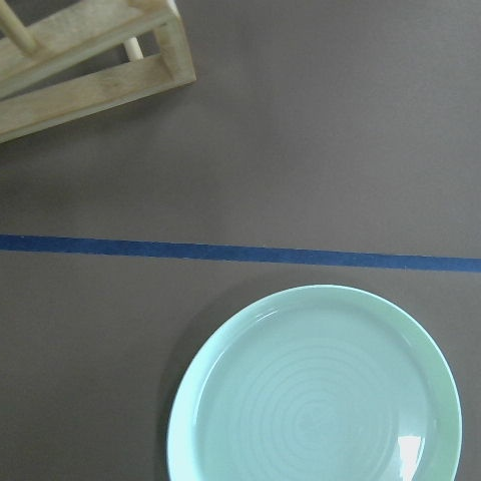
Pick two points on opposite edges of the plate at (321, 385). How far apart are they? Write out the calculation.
Actual size ≈ 18.1 cm
Opposite edges: (180, 383), (454, 383)
Size in pixels = 454 − 180 = 274 px
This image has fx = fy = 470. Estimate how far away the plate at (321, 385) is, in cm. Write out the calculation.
Distance = focal length × actual size / size in pixels = 470 × 18.1 / 274 = 31.0 cm
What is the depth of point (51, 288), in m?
0.298
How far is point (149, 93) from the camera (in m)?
0.306
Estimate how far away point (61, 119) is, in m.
0.294
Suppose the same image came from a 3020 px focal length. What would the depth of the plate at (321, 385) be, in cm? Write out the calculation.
Distance = focal length × actual size / size in pixels = 3020 × 18.1 / 274 = 199.5 cm
